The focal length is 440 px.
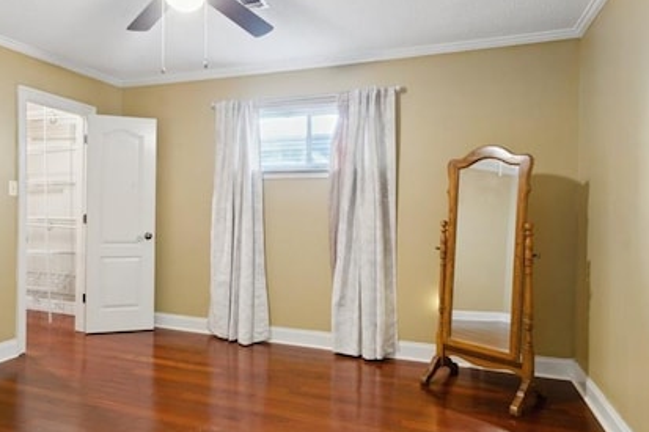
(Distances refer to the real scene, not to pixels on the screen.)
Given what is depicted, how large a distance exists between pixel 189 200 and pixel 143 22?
7.18 feet

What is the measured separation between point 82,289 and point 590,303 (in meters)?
4.26

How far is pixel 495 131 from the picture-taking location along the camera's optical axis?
355 centimetres

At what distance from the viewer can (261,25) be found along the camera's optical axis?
2501mm

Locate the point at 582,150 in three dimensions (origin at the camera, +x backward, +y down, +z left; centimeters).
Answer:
(-328, -47, -181)

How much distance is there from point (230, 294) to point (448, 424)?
2211 mm

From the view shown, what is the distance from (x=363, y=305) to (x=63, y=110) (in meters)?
3.18

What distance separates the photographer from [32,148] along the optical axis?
195 inches

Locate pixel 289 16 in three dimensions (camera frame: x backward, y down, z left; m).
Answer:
(-2.98, -1.37, 0.25)

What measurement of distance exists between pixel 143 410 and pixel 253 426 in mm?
706

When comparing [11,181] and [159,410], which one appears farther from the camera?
[11,181]

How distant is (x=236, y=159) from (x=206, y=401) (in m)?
2.11

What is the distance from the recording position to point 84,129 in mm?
4115

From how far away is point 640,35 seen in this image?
7.36 ft

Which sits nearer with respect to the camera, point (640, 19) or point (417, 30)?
point (640, 19)

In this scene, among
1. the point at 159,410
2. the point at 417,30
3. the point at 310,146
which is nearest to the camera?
the point at 159,410

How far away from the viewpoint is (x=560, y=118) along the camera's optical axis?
3414mm

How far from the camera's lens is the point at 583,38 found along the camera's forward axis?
3.28 metres

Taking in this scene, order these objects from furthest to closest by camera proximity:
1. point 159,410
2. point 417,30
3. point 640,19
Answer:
point 417,30 > point 159,410 > point 640,19

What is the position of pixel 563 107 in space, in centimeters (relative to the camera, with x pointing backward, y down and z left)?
(-340, -81, -175)

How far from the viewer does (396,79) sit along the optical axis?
374 centimetres

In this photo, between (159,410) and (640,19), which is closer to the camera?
(640,19)

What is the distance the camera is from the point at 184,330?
4.37m
